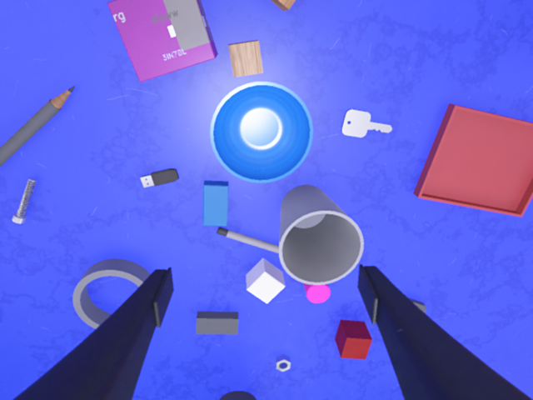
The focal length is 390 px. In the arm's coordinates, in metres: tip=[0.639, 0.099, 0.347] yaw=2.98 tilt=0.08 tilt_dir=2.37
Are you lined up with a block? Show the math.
Block: at (215, 202)
Spot straight below the gripper: (243, 108)
Offset right in the image: about -0.035 m
Offset up in the image: about -0.099 m
Image right, in the arm's axes = (cos(yaw), sin(yaw)) = (cos(2.98), sin(2.98)) = (-0.987, 0.161)
Image up, in the arm's axes = (-sin(yaw), cos(yaw)) = (-0.161, -0.987)
Move = offset right * image right + offset up * image up = -0.035 * (-0.987, 0.161) + (-0.099) * (-0.161, -0.987) = (0.050, 0.092) m
Target = tip + move = (0.639, 0.099) + (0.050, 0.092) = (0.689, 0.191) m
Length of the move = sqrt(0.050^2 + 0.092^2) = 0.105 m
Lined up (within 0.02 m)? 0.105 >= 0.02, so no
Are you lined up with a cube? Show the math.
Cube: at (246, 58)
Spot straight below the gripper: (243, 108)
Offset right in the image: about 0.003 m
Offset up in the image: about 0.049 m
Image right, in the arm's axes = (cos(yaw), sin(yaw)) = (cos(2.98), sin(2.98)) = (-0.987, 0.161)
Image up, in the arm's axes = (-sin(yaw), cos(yaw)) = (-0.161, -0.987)
Move = offset right * image right + offset up * image up = 0.003 * (-0.987, 0.161) + 0.049 * (-0.161, -0.987) = (-0.011, -0.048) m
Target = tip + move = (0.639, 0.099) + (-0.011, -0.048) = (0.628, 0.051) m
Length of the move = sqrt((-0.011)^2 + (-0.048)^2) = 0.049 m
Lined up (within 0.02 m)? 0.049 >= 0.02, so no
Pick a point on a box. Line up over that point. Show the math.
Box: at (163, 35)
Spot straight below the gripper: (243, 108)
Offset right in the image: about -0.063 m
Offset up in the image: about 0.071 m
Image right, in the arm's axes = (cos(yaw), sin(yaw)) = (cos(2.98), sin(2.98)) = (-0.987, 0.161)
Image up, in the arm's axes = (-sin(yaw), cos(yaw)) = (-0.161, -0.987)
Move = offset right * image right + offset up * image up = -0.063 * (-0.987, 0.161) + 0.071 * (-0.161, -0.987) = (0.051, -0.080) m
Target = tip + move = (0.639, 0.099) + (0.051, -0.080) = (0.690, 0.019) m
Length of the move = sqrt(0.051^2 + (-0.080)^2) = 0.095 m
Lined up to begin with (within 0.02 m)? 0.095 >= 0.02, so no
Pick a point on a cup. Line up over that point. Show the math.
Cup: at (316, 237)
Spot straight below the gripper: (243, 108)
Offset right in the image: about 0.077 m
Offset up in the image: about -0.142 m
Image right, in the arm's axes = (cos(yaw), sin(yaw)) = (cos(2.98), sin(2.98)) = (-0.987, 0.161)
Image up, in the arm's axes = (-sin(yaw), cos(yaw)) = (-0.161, -0.987)
Move = offset right * image right + offset up * image up = 0.077 * (-0.987, 0.161) + (-0.142) * (-0.161, -0.987) = (-0.053, 0.153) m
Target = tip + move = (0.639, 0.099) + (-0.053, 0.153) = (0.586, 0.252) m
Length of the move = sqrt((-0.053)^2 + 0.153^2) = 0.162 m
Lined up to begin with (within 0.02 m)? 0.162 >= 0.02, so no
